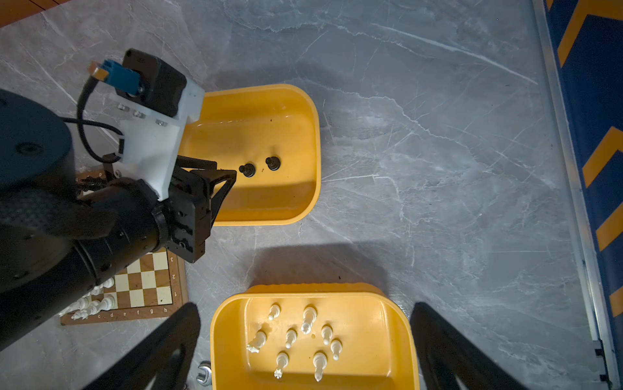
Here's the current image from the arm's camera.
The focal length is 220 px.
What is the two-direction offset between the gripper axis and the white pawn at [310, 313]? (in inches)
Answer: 0.4 in to the right, 7.8 in down.
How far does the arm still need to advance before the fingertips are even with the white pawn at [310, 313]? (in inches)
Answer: Approx. 5.6 in.
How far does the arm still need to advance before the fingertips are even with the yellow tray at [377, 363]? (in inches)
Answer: Approx. 4.1 in.
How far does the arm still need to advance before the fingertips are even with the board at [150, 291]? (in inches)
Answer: Approx. 7.3 in.
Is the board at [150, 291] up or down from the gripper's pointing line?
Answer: Down.
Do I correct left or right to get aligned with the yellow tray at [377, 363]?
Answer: Right.
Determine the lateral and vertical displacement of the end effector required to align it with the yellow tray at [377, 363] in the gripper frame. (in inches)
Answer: 4.1 in to the right, 9.8 in down.
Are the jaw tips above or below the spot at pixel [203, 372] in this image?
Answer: Above.
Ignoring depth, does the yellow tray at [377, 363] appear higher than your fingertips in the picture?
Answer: No.
